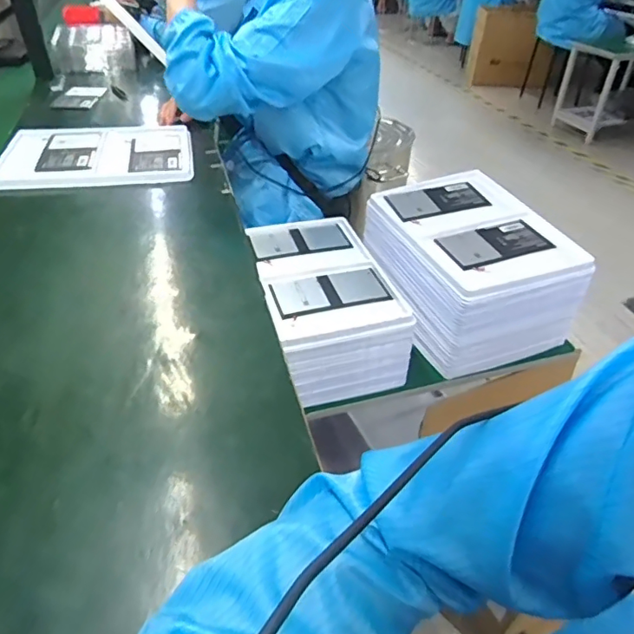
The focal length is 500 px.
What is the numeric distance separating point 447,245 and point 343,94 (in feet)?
1.205

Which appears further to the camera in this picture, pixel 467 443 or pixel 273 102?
pixel 273 102

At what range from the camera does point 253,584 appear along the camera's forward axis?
0.954 ft

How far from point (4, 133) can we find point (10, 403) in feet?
2.655

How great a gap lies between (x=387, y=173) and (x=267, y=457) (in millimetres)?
1320

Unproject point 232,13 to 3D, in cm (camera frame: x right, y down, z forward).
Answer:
(-24.7, -88.0, 146.2)

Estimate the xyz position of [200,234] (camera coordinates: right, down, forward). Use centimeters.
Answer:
(-16.6, -11.7, 71.8)

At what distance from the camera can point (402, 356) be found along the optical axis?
771 millimetres

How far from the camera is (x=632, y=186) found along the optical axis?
8.151 feet

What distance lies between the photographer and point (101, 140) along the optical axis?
0.966 meters

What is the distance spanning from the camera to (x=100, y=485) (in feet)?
1.325

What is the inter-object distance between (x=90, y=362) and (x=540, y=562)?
0.432m

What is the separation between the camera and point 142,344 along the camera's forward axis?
536 millimetres

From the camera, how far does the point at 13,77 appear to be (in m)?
1.314

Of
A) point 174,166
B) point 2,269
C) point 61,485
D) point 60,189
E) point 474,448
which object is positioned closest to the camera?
point 474,448

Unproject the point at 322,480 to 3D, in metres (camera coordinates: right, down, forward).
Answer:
(0.004, 0.113, 0.348)

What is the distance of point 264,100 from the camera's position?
0.857 m

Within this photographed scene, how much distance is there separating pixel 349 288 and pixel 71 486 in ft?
1.625

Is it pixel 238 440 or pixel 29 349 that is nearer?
pixel 238 440

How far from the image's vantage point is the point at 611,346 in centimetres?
161.7

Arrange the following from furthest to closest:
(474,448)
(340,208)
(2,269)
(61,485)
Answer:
(340,208), (2,269), (61,485), (474,448)

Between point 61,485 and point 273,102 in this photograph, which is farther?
point 273,102

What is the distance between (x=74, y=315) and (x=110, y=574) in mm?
305
